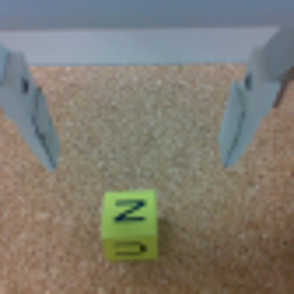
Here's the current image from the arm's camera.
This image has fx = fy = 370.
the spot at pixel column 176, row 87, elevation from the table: 0.0 cm
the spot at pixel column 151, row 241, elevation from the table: 2.5 cm
